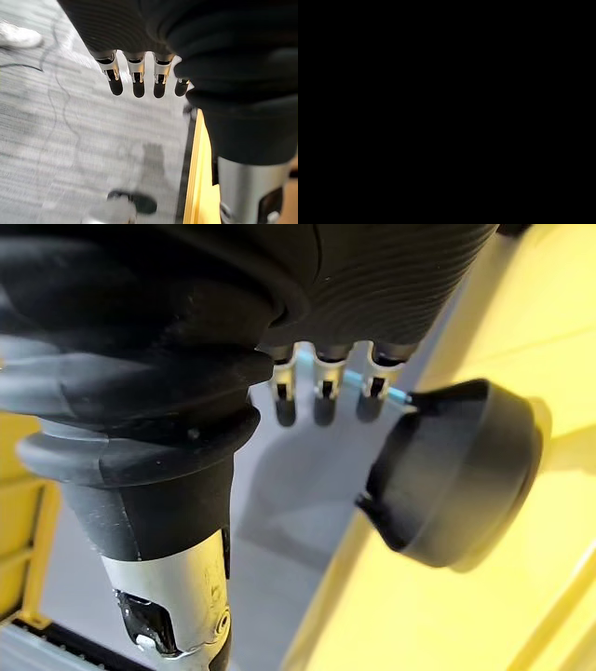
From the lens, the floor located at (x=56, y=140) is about 52.4 cm away.
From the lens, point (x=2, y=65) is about 58.2 cm away.
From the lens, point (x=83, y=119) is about 56.8 cm away.
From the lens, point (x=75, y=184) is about 48.9 cm away.
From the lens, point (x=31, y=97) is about 56.3 cm away.
